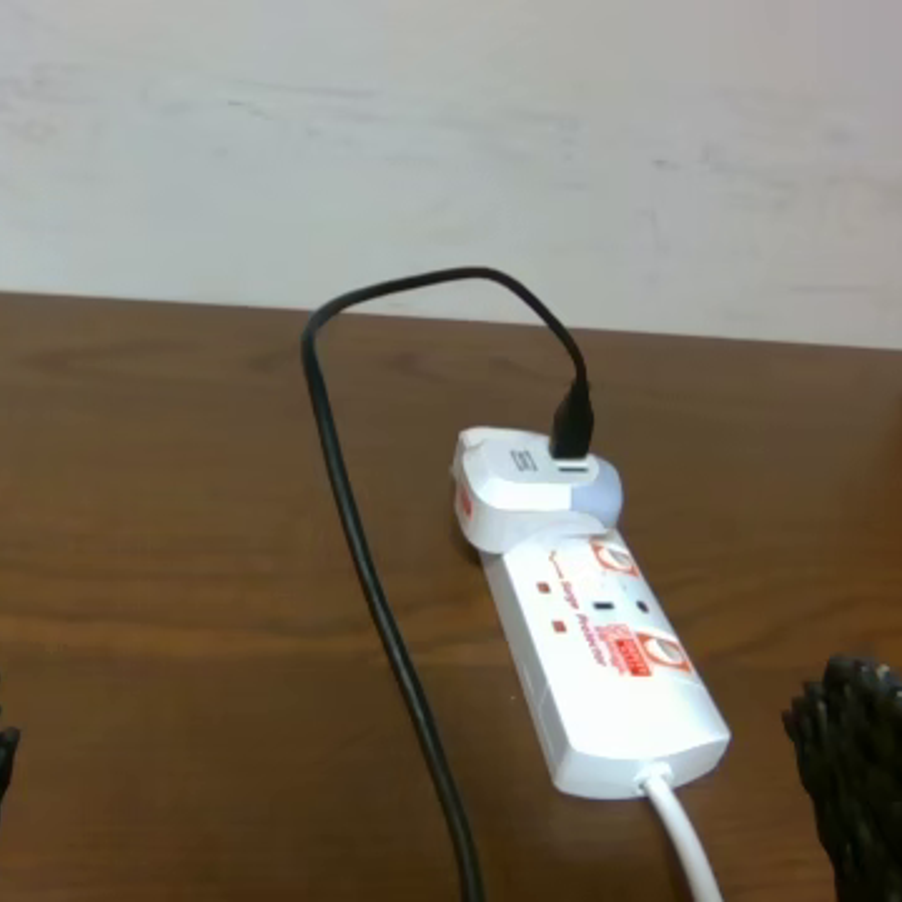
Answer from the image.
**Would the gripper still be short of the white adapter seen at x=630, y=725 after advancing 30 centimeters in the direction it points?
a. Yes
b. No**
b

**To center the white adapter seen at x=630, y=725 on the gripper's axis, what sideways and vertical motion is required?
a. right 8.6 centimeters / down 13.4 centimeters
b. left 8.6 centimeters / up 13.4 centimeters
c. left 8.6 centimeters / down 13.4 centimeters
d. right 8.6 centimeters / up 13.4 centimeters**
a

